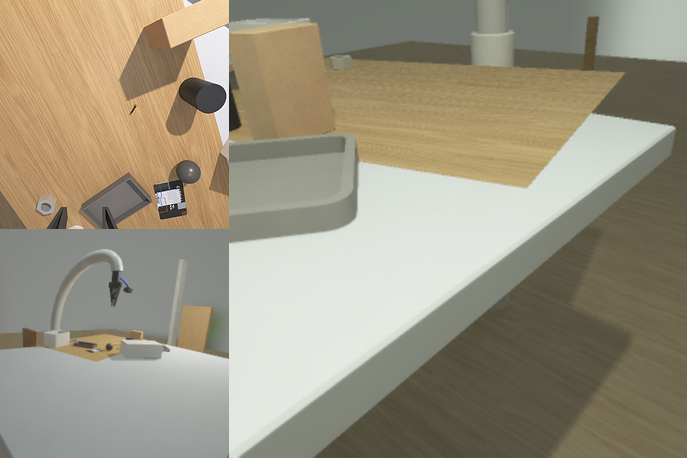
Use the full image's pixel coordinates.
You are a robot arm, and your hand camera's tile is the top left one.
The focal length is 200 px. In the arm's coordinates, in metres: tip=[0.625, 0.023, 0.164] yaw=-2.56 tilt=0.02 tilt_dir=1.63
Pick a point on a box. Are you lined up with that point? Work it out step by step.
Box: pixel (192, 22)
Going straight down, the gripper lands at: (96, 105)
Error right in the image ~ 0.102 m
Error up in the image ~ 0.115 m
Image right, in the arm's axes = (cos(yaw), sin(yaw)) = (cos(-2.56), sin(-2.56)) = (-0.836, -0.549)
Image up, in the arm's axes = (-sin(yaw), cos(yaw)) = (0.549, -0.836)
Move = error right * image right + error up * image up = 0.102 * (-0.836, -0.549) + 0.115 * (0.549, -0.836) = (-0.022, -0.152) m
Target = tip + move = (0.625, 0.023) + (-0.022, -0.152) = (0.603, -0.129) m
Distance to move = sqrt((-0.022)**2 + (-0.152)**2) = 0.154 m
Lined up (within 0.02 m)? 0.154 >= 0.02, so no
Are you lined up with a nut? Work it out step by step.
Nut: pixel (45, 207)
Going straight down, the gripper lands at: (96, 105)
Error right in the image ~ -0.101 m
Error up in the image ~ -0.203 m
Image right, in the arm's axes = (cos(yaw), sin(yaw)) = (cos(-2.56), sin(-2.56)) = (-0.836, -0.549)
Image up, in the arm's axes = (-sin(yaw), cos(yaw)) = (0.549, -0.836)
Move = error right * image right + error up * image up = -0.101 * (-0.836, -0.549) + (-0.203) * (0.549, -0.836) = (-0.027, 0.225) m
Target = tip + move = (0.625, 0.023) + (-0.027, 0.225) = (0.598, 0.248) m
Distance to move = sqrt((-0.027)**2 + 0.225**2) = 0.227 m
Lined up (within 0.02 m)? 0.227 >= 0.02, so no
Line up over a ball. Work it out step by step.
Ball: pixel (188, 172)
Going straight down, the gripper lands at: (96, 105)
Error right in the image ~ 0.150 m
Error up in the image ~ -0.103 m
Image right, in the arm's axes = (cos(yaw), sin(yaw)) = (cos(-2.56), sin(-2.56)) = (-0.836, -0.549)
Image up, in the arm's axes = (-sin(yaw), cos(yaw)) = (0.549, -0.836)
Move = error right * image right + error up * image up = 0.150 * (-0.836, -0.549) + (-0.103) * (0.549, -0.836) = (-0.182, 0.004) m
Target = tip + move = (0.625, 0.023) + (-0.182, 0.004) = (0.443, 0.027) m
Distance to move = sqrt((-0.182)**2 + 0.004**2) = 0.182 m
Lined up before the move (within 0.02 m)? 0.182 >= 0.02, so no
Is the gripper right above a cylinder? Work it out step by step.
Cylinder: pixel (202, 94)
Going straight down, the gripper lands at: (96, 105)
Error right in the image ~ 0.141 m
Error up in the image ~ 0.032 m
Image right, in the arm's axes = (cos(yaw), sin(yaw)) = (cos(-2.56), sin(-2.56)) = (-0.836, -0.549)
Image up, in the arm's axes = (-sin(yaw), cos(yaw)) = (0.549, -0.836)
Move = error right * image right + error up * image up = 0.141 * (-0.836, -0.549) + 0.032 * (0.549, -0.836) = (-0.100, -0.104) m
Target = tip + move = (0.625, 0.023) + (-0.100, -0.104) = (0.525, -0.081) m
Distance to move = sqrt((-0.100)**2 + (-0.104)**2) = 0.144 m
Lined up (within 0.02 m)? 0.144 >= 0.02, so no
